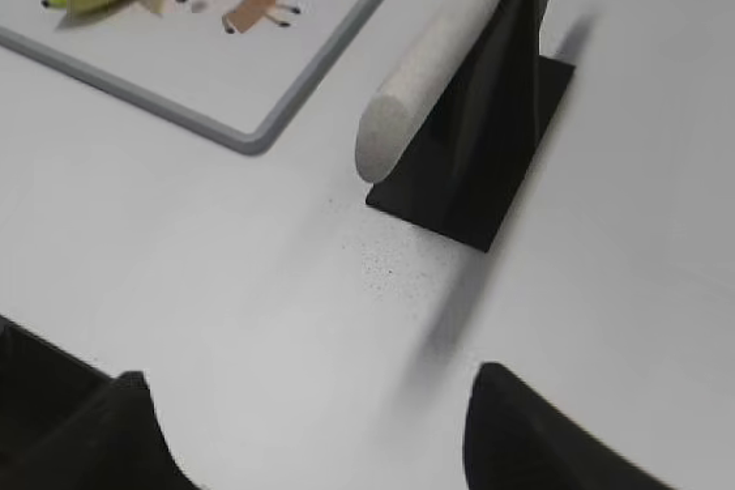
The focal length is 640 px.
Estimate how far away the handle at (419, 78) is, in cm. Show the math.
Real size ≈ 2.1 cm
Edge pixels: (396, 63), (441, 92)
Size in the image = sqrt((441 - 396)^2 + (92 - 63)^2) = 54 px
Depth = focal length * real size / size in the image = 640 * 2.1 / 54 = 24.9 cm
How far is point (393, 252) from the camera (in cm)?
37.3
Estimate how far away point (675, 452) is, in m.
0.31
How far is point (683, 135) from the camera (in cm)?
40.1
